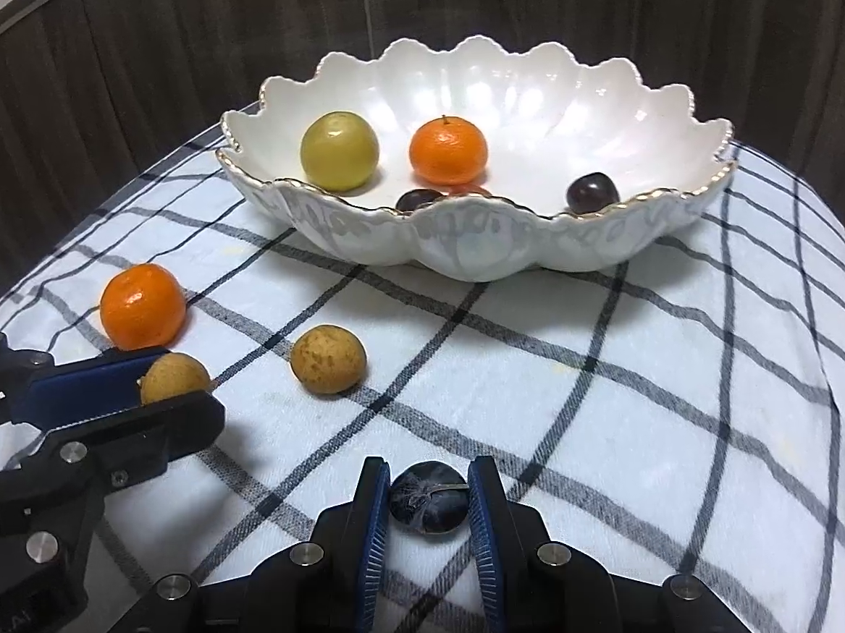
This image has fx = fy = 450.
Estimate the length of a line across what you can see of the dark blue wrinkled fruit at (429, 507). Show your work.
Actual span: about 2.1 cm
Edge pixels: (429, 461), (429, 536)
Span in the image = 536 - 461 = 75 px
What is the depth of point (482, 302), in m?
0.20
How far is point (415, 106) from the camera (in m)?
0.31
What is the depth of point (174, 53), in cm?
44.4
